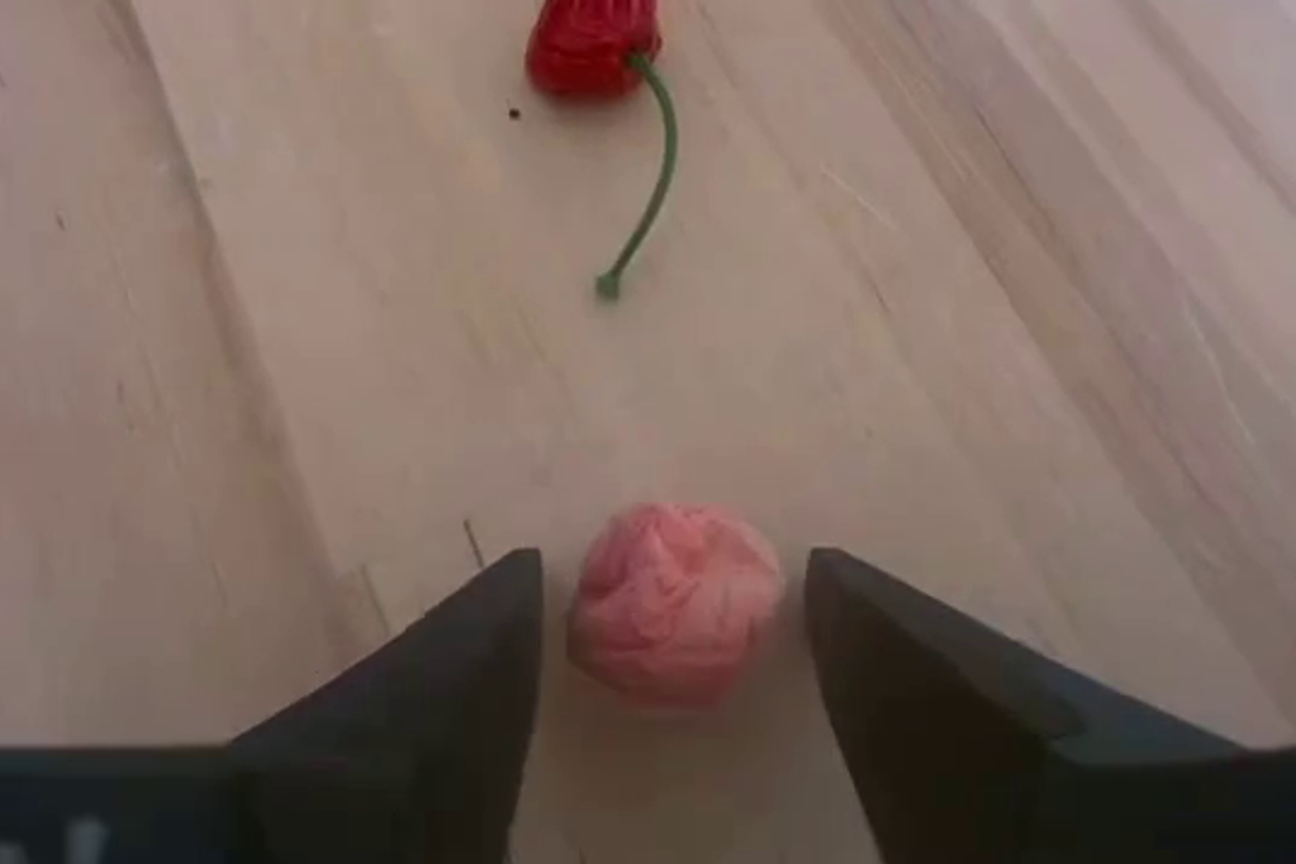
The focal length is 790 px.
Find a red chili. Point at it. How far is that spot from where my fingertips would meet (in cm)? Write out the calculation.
Where the fingertips would meet: pixel (688, 572), depth: about 10.9 cm
Red chili: pixel (594, 56), depth: about 12.5 cm
Ahead = object depth - fingertip depth = 12.5 - 10.9 = 1.6 cm
Right of the fingertips: about -1.3 cm
Down from the fingertips: about -8.0 cm
Total distance = sqrt(ahead^2 + right^2 + down^2) = sqrt(1.6^2 + (-1.3)^2 + (-8.0)^2) = 8.3 cm
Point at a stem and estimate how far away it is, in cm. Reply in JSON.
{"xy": [609, 281], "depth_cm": 12.5}
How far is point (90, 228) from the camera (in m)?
0.134
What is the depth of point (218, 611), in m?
0.114
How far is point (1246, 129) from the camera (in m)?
0.129
